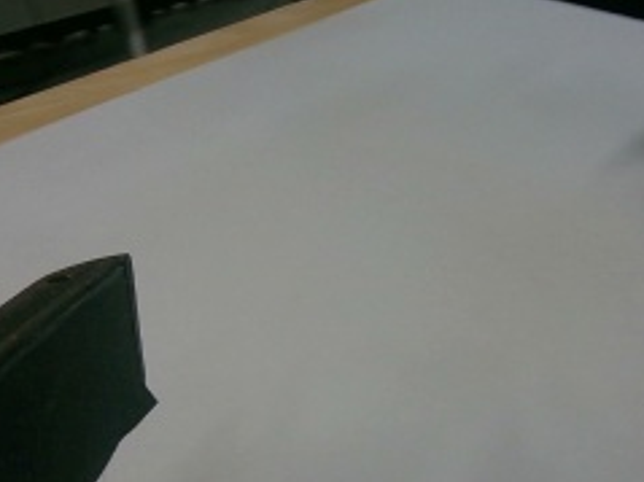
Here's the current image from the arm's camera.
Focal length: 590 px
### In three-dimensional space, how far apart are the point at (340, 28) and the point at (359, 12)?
44 millimeters

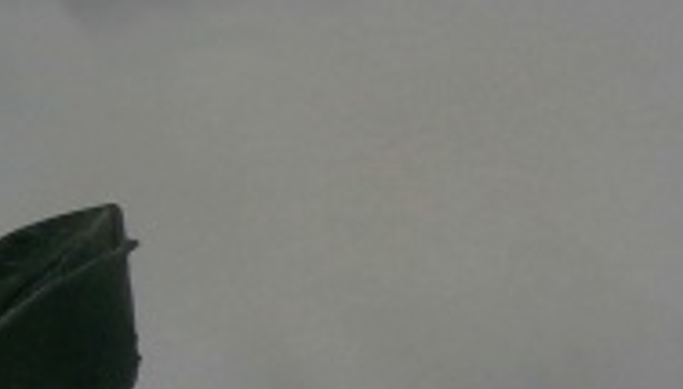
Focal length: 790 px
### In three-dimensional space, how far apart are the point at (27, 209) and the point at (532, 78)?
163 millimeters

